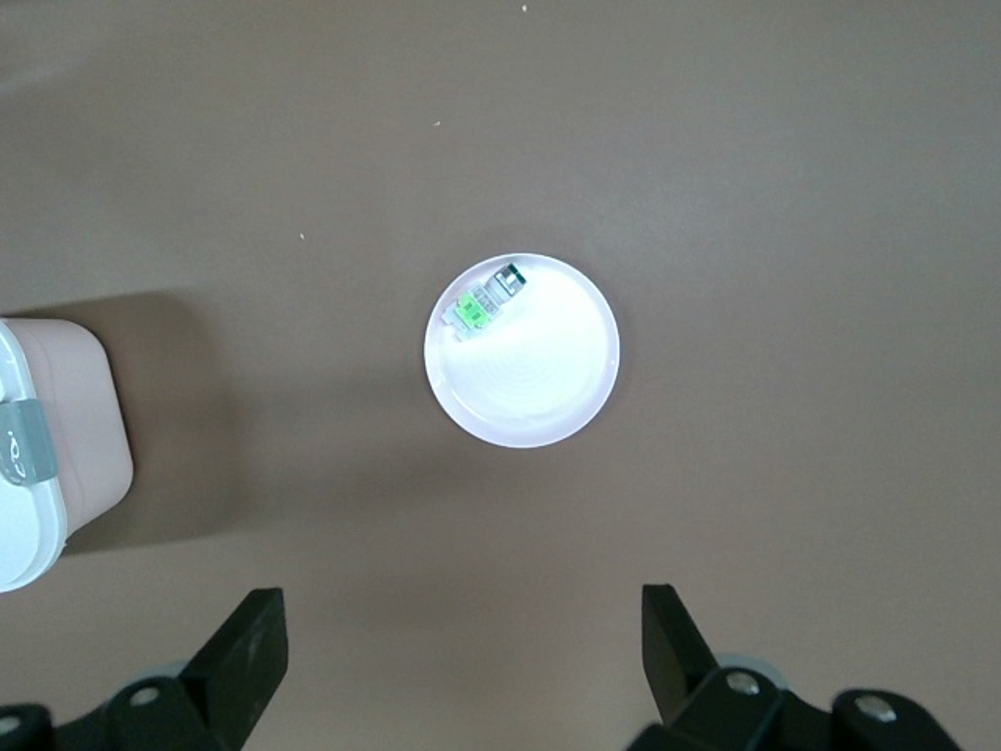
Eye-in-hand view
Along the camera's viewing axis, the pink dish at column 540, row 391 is 58.8 cm out.
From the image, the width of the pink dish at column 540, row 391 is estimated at 18.5 cm.
